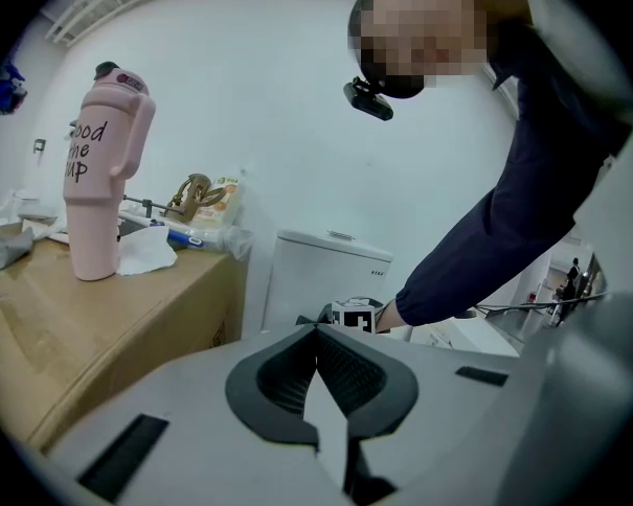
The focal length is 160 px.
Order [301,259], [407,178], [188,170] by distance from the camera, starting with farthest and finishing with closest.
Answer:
[407,178], [188,170], [301,259]

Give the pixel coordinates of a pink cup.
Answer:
(104, 183)

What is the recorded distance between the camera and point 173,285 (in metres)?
0.158

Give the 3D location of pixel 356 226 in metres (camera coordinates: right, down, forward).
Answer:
(0.164, -0.110, 0.634)

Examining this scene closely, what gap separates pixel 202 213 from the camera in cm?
35.8

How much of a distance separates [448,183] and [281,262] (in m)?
0.950

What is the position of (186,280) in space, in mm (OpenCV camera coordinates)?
(-177, 39, 179)

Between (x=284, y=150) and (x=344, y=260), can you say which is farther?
(x=284, y=150)

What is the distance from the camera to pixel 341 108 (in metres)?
0.521

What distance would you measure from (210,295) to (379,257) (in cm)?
43.2

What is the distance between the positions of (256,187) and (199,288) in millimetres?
451

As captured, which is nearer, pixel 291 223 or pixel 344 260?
pixel 344 260

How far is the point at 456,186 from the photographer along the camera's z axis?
691 millimetres

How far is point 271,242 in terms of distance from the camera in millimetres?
588

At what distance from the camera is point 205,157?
0.474 meters

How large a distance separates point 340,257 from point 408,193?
1.682ft

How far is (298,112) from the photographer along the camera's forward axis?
1.642 feet

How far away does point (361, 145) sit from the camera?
56.9 centimetres
